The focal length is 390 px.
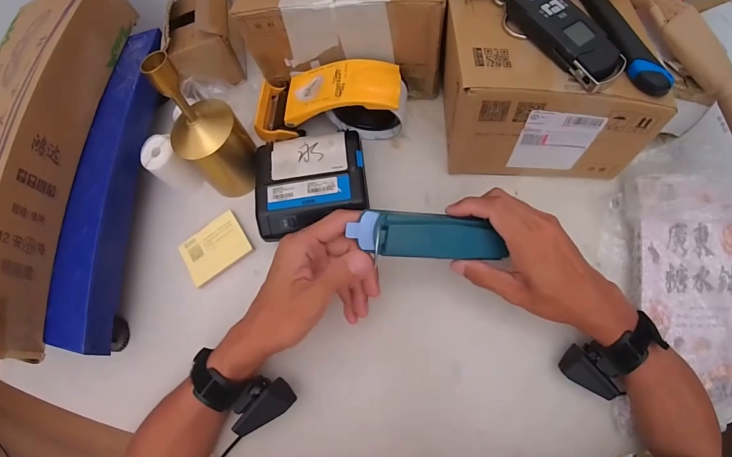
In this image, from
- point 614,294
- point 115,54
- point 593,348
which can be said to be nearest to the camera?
point 614,294

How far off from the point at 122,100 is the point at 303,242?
28.5 centimetres

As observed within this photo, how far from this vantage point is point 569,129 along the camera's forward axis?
0.306 m

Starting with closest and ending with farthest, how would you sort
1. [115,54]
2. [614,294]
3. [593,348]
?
1. [614,294]
2. [593,348]
3. [115,54]

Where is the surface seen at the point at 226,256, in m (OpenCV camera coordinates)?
(-0.148, 0.029, 0.400)

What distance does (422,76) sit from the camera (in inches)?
16.18

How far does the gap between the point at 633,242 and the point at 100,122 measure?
608 millimetres

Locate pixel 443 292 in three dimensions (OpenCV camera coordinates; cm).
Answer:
(7.6, 6.2, 37.9)

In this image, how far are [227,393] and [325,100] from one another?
0.289 m

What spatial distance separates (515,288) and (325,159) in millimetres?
212

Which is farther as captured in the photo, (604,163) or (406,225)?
(604,163)

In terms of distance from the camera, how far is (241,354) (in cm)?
29.8

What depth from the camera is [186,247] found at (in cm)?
40.6

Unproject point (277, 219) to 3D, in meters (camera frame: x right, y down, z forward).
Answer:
(-0.083, -0.008, 0.367)

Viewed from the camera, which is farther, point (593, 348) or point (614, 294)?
point (593, 348)

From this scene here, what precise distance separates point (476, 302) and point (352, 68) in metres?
0.261

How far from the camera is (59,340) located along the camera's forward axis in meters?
0.295

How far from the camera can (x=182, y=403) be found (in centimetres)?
30.3

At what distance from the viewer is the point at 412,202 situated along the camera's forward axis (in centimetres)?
40.6

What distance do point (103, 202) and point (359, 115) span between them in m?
0.286

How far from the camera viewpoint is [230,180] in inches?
16.12

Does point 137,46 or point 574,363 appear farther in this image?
point 137,46

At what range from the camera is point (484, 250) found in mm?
302
